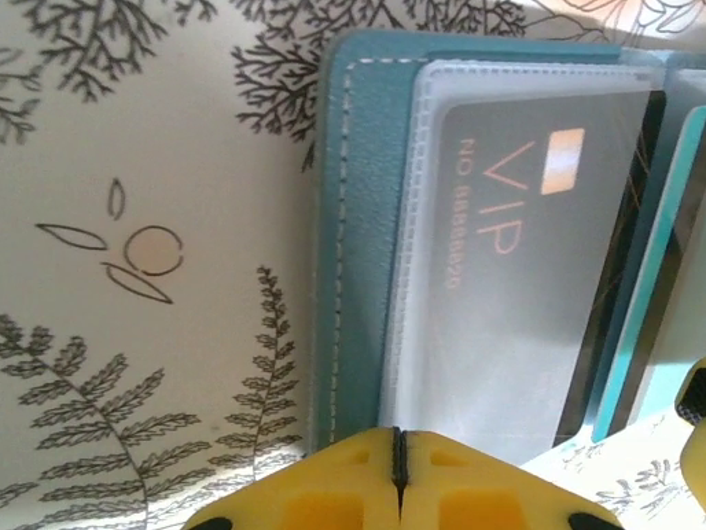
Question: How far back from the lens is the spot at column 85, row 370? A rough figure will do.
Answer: The spot at column 85, row 370 sits 0.08m from the camera.

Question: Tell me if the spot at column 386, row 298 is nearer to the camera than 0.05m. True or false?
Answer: false

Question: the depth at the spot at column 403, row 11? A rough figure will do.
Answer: From the lens, the spot at column 403, row 11 is about 0.08m away.

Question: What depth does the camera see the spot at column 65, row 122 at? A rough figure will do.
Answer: The z-distance from the camera to the spot at column 65, row 122 is 0.06m.

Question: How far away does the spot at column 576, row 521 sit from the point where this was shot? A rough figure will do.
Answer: Judging by eye, the spot at column 576, row 521 is 0.06m from the camera.

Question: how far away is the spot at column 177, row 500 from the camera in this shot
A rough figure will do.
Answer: From where the picture was taken, the spot at column 177, row 500 is about 0.09m away.

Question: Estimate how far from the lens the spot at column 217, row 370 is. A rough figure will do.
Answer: The distance from the camera to the spot at column 217, row 370 is 0.09m.

